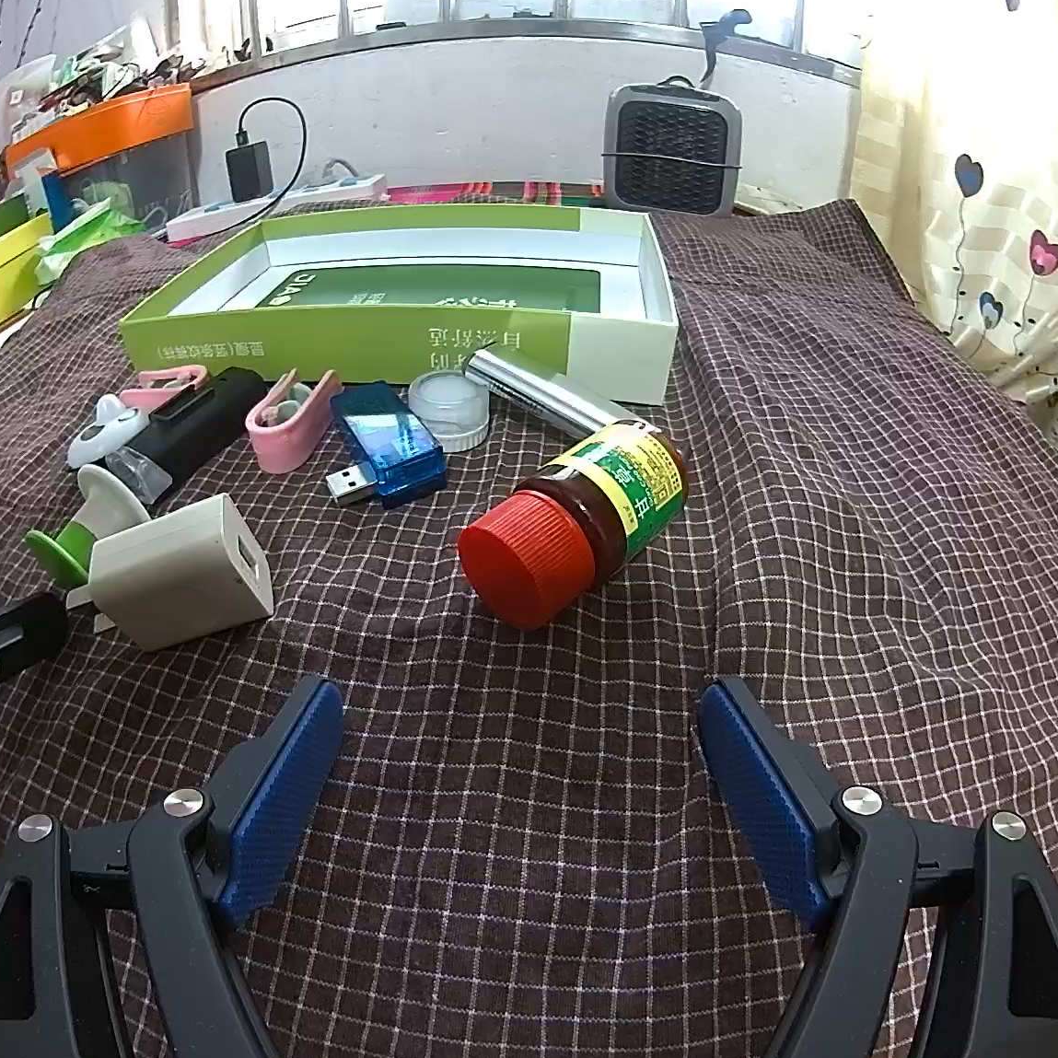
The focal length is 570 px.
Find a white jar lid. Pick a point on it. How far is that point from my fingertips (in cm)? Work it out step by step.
Where the fingertips would meet: at (521, 694), depth ≈ 12.9 cm
White jar lid: at (452, 405), depth ≈ 17.7 cm
Forward = object depth - fingertip depth = 17.7 - 12.9 = 4.8 cm
Right of the fingertips ≈ -2.1 cm
Down from the fingertips ≈ -7.9 cm
Total distance = √(forward² + right² + down²) = √(4.8² + (-2.1)² + (-7.9)²) = 9.5 cm
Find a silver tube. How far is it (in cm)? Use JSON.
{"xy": [558, 396], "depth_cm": 17.7}
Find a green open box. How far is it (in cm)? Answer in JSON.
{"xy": [337, 336], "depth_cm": 19.6}
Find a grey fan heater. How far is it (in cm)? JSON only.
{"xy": [673, 152], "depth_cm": 38.0}
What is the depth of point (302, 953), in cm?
7.9
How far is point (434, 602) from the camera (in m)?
0.138
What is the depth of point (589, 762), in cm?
11.0
